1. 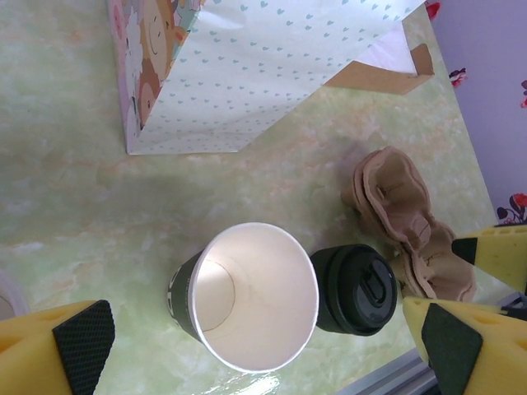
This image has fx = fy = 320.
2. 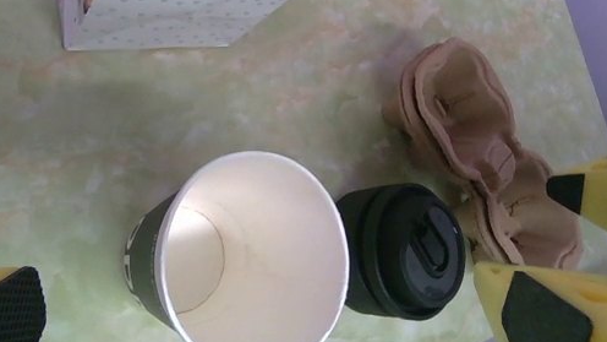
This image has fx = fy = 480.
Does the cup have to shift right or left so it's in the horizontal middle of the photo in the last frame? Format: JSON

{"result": "left"}

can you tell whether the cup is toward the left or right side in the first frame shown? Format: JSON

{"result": "right"}

